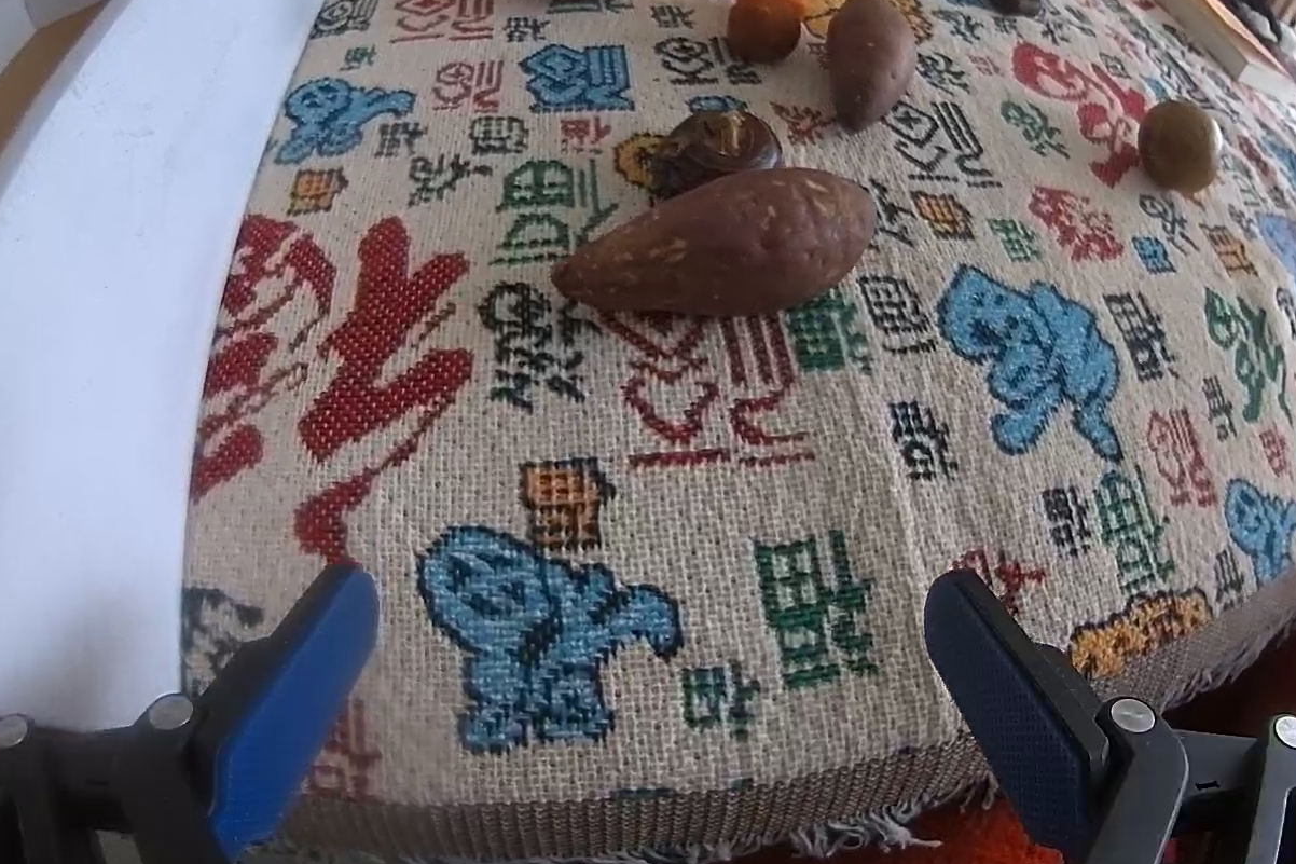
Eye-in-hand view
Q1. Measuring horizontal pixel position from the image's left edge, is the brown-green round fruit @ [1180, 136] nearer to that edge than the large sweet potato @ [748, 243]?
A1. No.

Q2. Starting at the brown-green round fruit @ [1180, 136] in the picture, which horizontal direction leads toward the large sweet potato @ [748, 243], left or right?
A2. Left.

